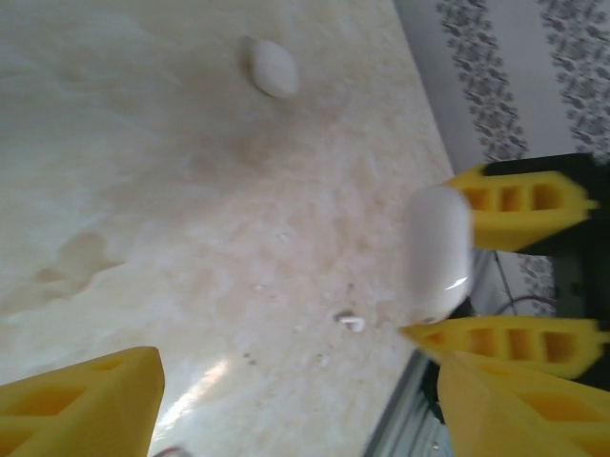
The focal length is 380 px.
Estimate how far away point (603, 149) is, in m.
0.582
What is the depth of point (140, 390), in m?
0.084
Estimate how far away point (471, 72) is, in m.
0.636
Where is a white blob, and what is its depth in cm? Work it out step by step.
Location: (274, 66)
Edge pixels: (274, 43), (274, 96)
Size in the image = 96 - 43 = 53 px
Real size ~ 4.5 cm
Distance = focal length * real size / size in the image = 380 * 4.5 / 53 = 32.3 cm
